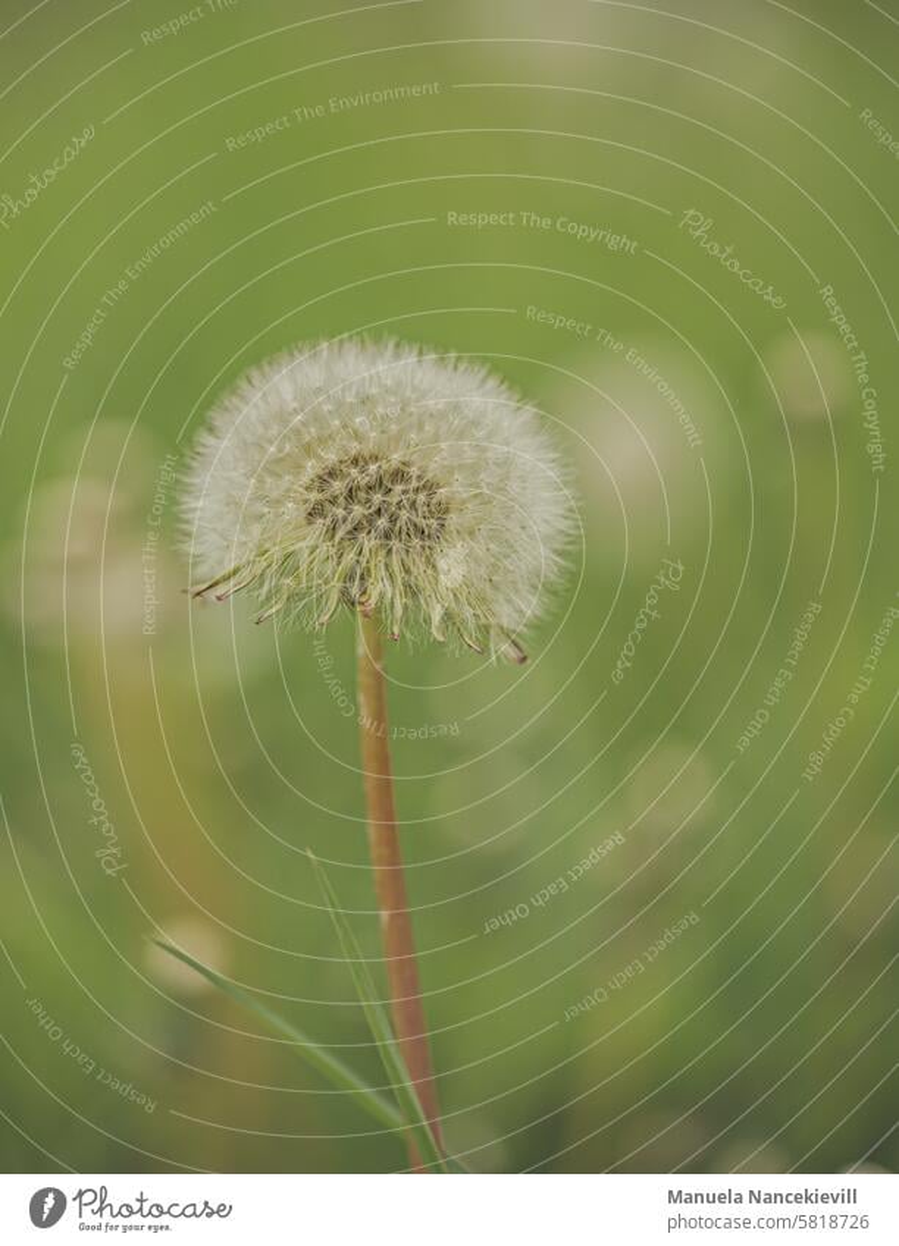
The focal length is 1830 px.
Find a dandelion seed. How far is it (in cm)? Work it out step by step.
Pixel: (378, 493)
Edge pixels: (196, 458), (566, 529)
Apparent size = √((566 − 196)² + (529 − 458)²) = 377 px
Actual size ≈ 4.3 cm
Distance = focal length × actual size ÷ apparent size = 1830 × 4.3 ÷ 377 = 20.9 cm
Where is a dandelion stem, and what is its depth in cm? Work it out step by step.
Pixel: (390, 872)
Edge pixels: (359, 617), (416, 1163)
Apparent size = √((416 − 359)² + (1163 − 617)²) = 549 px
Actual size ≈ 6.0 cm
Distance = focal length × actual size ÷ apparent size = 1830 × 6.0 ÷ 549 = 20.0 cm
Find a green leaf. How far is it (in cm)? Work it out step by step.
Pixel: (381, 1028)
Edge pixels: (307, 849), (439, 1171)
Apparent size = √((439 − 307)² + (1171 − 849)²) = 348 px
Actual size ≈ 3.8 cm
Distance = focal length × actual size ÷ apparent size = 1830 × 3.8 ÷ 348 = 20.0 cm
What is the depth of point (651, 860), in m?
0.245
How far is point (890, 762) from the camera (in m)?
0.258
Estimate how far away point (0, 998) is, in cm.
25.0
